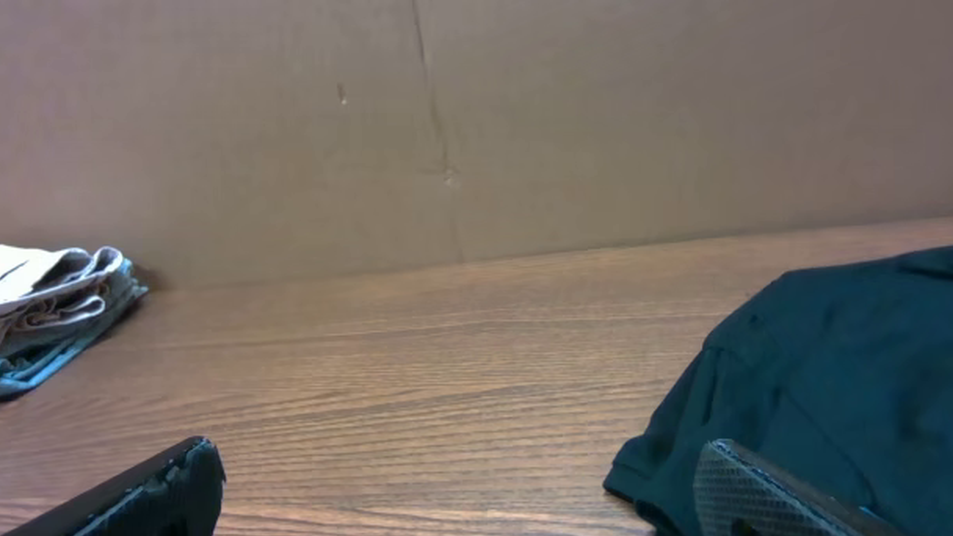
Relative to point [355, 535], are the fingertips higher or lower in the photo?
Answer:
higher
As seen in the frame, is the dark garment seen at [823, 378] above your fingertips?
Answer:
yes
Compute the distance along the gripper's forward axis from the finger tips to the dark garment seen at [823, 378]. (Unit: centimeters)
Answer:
19.2 centimeters
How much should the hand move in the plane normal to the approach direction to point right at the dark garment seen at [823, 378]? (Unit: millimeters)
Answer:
right: 229 millimeters / down: 116 millimeters
